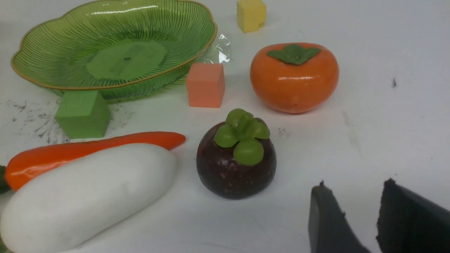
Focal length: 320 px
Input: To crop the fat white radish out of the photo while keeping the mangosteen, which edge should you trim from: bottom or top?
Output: bottom
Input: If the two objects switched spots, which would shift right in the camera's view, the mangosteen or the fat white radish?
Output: the fat white radish
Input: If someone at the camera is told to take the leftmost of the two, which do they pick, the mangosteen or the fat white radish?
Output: the fat white radish
